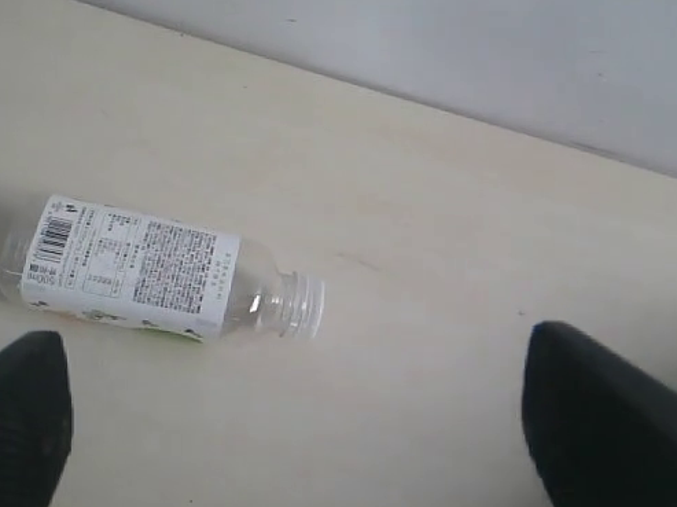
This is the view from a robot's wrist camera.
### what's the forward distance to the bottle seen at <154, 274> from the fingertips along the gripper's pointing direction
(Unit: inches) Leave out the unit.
9.1

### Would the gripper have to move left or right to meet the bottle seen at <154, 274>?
left

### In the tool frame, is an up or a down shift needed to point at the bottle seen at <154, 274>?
down

